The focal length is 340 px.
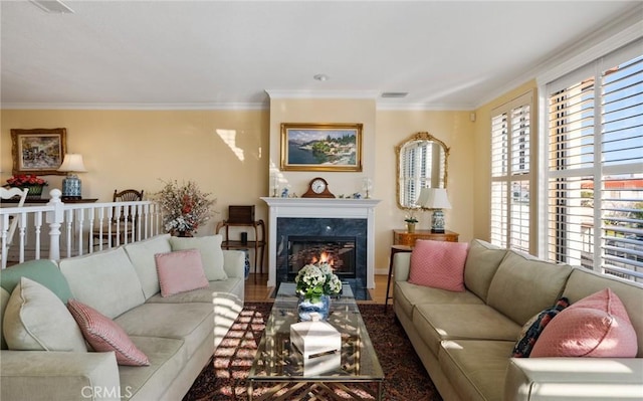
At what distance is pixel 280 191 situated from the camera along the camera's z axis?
15.7 feet

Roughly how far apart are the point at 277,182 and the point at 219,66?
1680mm

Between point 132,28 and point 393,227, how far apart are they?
410 cm

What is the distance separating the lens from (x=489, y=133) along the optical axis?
477cm

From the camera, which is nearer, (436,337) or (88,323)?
(88,323)

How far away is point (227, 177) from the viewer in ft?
17.4

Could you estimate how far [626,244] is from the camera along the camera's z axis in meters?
2.62

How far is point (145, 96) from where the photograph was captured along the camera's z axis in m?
4.92

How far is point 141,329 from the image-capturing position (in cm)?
206

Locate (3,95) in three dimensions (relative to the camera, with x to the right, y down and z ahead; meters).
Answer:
(-4.67, -1.53, 4.93)

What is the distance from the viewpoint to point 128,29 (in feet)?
9.45

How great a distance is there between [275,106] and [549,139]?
333 centimetres

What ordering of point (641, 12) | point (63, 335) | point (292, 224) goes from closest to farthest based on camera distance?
point (63, 335)
point (641, 12)
point (292, 224)

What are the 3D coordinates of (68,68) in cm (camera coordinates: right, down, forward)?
(-286, -149, 380)

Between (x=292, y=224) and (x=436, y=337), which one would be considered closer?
(x=436, y=337)

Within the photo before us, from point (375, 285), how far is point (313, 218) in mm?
1263

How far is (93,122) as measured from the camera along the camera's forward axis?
534 centimetres

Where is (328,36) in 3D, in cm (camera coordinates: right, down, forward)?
(6, -145, 297)

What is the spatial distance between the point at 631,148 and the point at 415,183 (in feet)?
9.16

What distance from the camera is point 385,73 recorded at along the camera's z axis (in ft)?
12.8

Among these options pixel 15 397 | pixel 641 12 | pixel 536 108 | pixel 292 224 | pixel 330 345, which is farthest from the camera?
pixel 292 224

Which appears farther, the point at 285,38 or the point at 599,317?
the point at 285,38

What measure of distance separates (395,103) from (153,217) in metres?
4.17
